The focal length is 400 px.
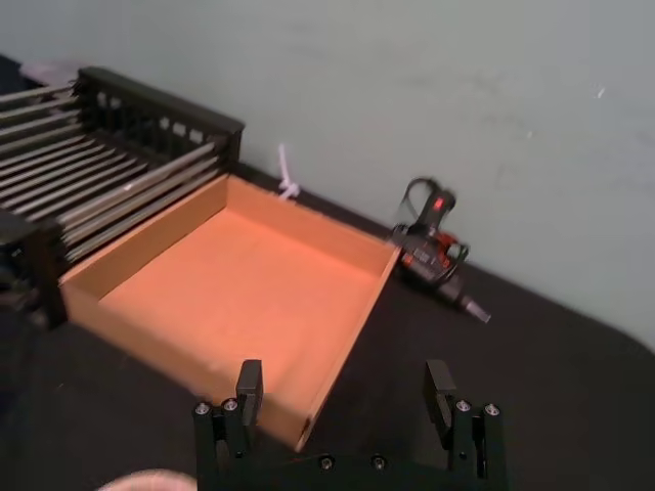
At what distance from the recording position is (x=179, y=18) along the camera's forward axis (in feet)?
1.622

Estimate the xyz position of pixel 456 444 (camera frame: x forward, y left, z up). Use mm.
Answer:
(145, -46, -70)

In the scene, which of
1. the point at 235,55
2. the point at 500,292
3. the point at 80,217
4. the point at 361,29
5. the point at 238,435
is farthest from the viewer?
the point at 235,55

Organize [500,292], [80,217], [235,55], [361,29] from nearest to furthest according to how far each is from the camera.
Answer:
[80,217] < [361,29] < [500,292] < [235,55]

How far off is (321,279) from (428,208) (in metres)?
0.137

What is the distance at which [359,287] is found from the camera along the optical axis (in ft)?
1.281

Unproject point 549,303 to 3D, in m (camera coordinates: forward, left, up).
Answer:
(0.435, -0.238, -0.056)

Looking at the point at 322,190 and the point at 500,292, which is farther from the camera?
the point at 322,190

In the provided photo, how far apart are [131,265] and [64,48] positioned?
0.484 m

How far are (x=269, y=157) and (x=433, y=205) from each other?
0.230m

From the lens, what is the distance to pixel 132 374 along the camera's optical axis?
0.275 meters

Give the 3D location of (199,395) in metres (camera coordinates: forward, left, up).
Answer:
(0.273, 0.089, -0.098)

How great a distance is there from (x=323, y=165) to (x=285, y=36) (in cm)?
15.0

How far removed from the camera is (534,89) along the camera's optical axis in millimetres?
365

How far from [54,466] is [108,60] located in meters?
0.561

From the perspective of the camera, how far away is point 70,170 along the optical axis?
42.6cm

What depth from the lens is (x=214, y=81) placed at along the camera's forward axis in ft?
1.690

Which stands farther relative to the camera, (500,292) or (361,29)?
(500,292)

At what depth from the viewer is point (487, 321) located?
1.281ft

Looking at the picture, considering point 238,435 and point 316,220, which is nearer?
point 238,435

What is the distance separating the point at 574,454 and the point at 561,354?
0.103m

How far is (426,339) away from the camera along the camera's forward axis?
357 millimetres

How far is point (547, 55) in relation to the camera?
34.9 cm
